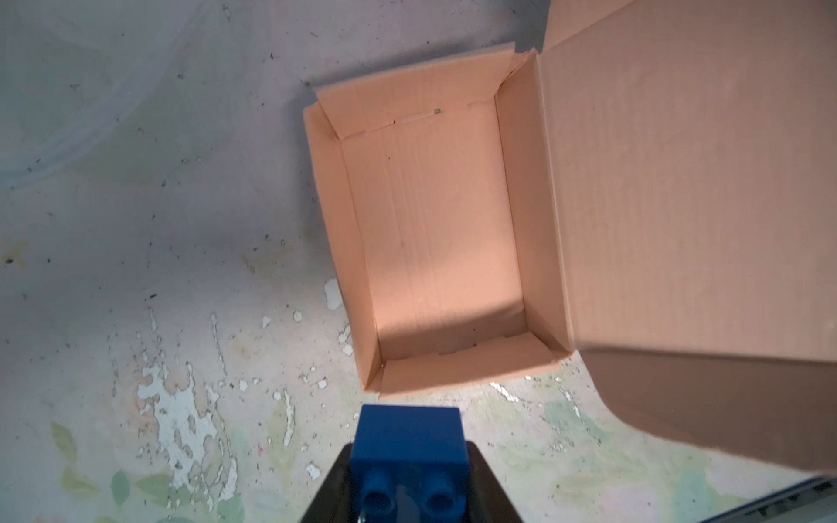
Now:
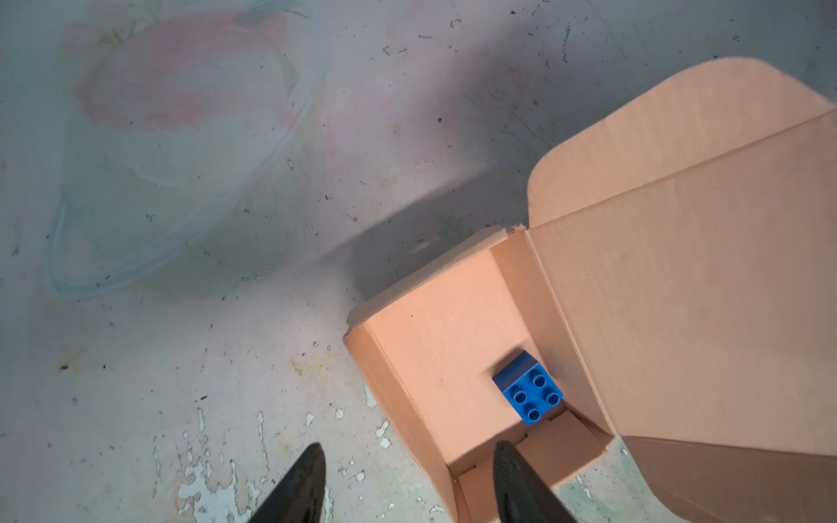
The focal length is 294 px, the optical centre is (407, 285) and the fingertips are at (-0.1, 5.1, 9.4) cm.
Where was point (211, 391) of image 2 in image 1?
[160, 288]
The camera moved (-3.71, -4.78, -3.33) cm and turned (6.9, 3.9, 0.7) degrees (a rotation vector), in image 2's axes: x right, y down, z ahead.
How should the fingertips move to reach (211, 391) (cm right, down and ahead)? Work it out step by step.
In image 1: (160, 288)
Lens distortion: small
With the camera's turn undone = (160, 288) rotated by (-6.9, -3.9, -0.7) degrees = (121, 328)
Shift in x = 121 - 211 = -90 px
Pixels from centre = 121 - 407 = -286 px
Depth = (focal length × move right - pixels from centre × move ahead) / shift = (294 × (-3.71) - (-286) × (-3.33)) / (-90) = (-1090.74 - 952.38) / (-90) = -2043.12 / (-90) = 22.7 cm
Right of the camera ≈ -15.1 cm
Down from the camera ≈ 7.6 cm
Offset = (right, down, depth) - fingertips = (-15.1, 7.6, 22.7) - (-0.1, 5.1, 9.4) = (-15.0, 2.5, 13.3) cm
Between the fingers? no
